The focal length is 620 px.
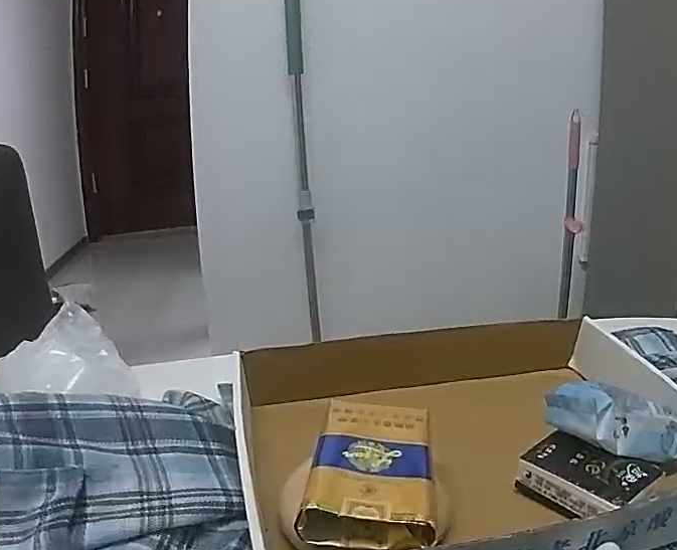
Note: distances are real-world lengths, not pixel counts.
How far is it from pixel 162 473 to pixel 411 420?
0.129 metres

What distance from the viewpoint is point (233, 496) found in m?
0.295

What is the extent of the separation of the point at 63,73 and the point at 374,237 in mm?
3057

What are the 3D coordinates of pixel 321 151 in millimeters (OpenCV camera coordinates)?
(-43, -282, 1389)

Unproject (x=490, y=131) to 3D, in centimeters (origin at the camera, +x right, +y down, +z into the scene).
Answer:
(34.4, -34.6, 139.9)

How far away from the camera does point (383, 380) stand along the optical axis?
0.391 meters

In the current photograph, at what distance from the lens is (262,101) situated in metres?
1.351

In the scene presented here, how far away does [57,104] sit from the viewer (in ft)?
11.476

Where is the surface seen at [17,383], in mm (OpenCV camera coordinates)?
(-190, 54, 325)

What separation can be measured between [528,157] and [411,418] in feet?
4.096

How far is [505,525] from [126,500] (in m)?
0.185

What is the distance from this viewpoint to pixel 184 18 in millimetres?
3644

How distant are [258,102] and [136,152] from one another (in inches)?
110.86

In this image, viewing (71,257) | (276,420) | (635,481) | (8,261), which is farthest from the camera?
(71,257)

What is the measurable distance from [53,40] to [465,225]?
3.119 m

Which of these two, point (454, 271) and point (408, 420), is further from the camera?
point (454, 271)

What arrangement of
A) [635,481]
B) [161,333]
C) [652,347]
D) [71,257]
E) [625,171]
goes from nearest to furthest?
[635,481], [652,347], [625,171], [161,333], [71,257]

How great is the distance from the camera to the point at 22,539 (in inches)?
9.46

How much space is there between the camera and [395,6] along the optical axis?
1304 mm

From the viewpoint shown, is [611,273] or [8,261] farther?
[611,273]

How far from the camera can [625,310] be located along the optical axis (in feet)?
4.246

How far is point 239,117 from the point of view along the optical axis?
4.455ft

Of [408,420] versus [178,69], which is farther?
[178,69]
